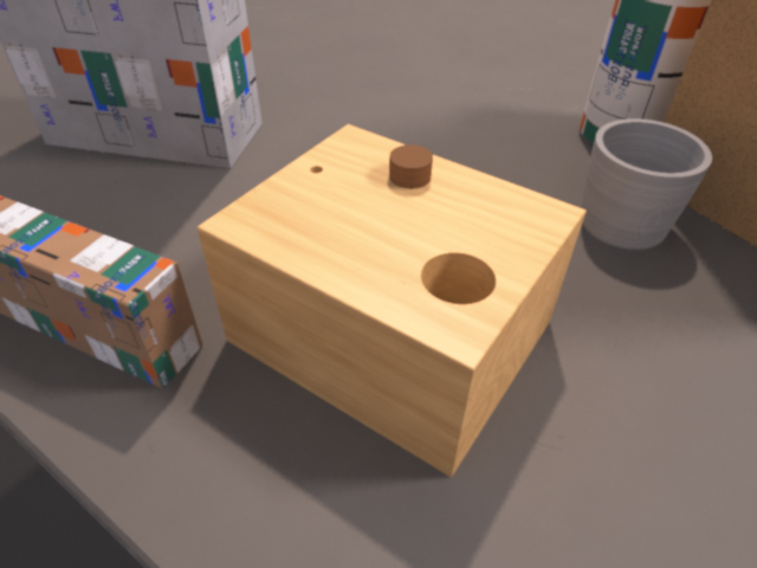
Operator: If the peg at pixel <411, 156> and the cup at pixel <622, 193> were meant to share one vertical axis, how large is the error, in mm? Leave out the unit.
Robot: 160
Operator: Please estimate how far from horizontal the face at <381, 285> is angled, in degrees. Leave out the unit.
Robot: 0
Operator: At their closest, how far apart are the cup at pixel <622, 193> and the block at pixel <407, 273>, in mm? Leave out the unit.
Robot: 79
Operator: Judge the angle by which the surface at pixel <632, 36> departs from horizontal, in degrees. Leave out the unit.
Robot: 90
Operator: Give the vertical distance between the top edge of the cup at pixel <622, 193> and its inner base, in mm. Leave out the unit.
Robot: 54
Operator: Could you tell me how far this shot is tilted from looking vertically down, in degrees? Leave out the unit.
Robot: 46
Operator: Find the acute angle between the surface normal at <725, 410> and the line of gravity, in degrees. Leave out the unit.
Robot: 0
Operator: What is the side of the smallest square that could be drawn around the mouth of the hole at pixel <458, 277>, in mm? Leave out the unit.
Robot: 30
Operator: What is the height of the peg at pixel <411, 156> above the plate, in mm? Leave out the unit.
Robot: 12
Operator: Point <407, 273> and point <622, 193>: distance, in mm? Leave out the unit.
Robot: 174
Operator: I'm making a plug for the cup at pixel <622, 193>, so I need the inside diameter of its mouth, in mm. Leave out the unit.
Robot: 57
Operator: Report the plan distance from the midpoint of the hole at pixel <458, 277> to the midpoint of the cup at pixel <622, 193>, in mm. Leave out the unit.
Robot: 188
